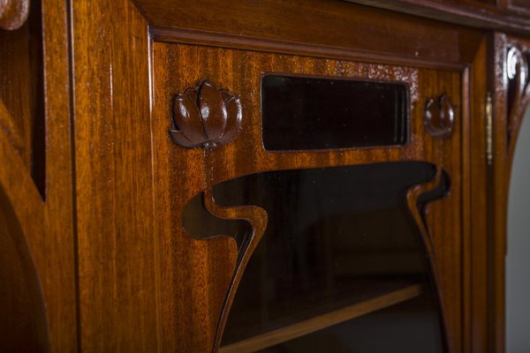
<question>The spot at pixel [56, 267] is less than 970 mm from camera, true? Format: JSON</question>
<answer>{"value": true}</answer>
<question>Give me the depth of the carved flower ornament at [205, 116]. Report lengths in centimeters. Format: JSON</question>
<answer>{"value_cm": 66.5}</answer>
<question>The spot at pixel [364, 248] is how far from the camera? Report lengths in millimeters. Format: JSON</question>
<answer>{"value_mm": 821}</answer>
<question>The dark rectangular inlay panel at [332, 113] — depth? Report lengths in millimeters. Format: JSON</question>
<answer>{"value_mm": 763}</answer>
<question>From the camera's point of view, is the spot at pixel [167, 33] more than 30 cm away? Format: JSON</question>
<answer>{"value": true}</answer>
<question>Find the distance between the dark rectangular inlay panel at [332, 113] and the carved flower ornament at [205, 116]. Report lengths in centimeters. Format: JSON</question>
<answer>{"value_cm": 14.4}</answer>
